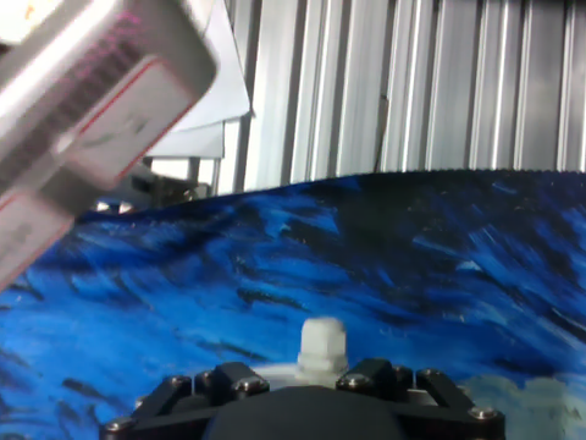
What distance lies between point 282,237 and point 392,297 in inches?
4.21

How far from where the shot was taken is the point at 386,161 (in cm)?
47.6

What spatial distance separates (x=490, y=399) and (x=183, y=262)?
0.284m

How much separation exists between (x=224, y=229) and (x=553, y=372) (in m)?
0.308

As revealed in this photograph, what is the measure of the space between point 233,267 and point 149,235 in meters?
0.075

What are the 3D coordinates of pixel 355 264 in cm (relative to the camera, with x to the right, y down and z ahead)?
(5.4, 3.8, 46.9)

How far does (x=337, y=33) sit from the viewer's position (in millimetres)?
481

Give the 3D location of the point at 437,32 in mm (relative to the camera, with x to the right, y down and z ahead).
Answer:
(128, -166, 484)

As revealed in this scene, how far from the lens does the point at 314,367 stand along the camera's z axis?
304 mm

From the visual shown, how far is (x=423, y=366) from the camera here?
46.7 centimetres

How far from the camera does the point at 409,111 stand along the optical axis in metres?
0.479

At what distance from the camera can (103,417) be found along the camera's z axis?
1.506ft

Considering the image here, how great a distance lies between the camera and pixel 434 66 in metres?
0.482

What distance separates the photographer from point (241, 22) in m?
0.478

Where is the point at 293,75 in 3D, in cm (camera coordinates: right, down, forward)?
(0.1, -12.6, 47.8)

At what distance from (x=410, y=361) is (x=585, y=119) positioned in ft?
0.865

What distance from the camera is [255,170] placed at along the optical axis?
473 millimetres

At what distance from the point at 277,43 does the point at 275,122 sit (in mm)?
69
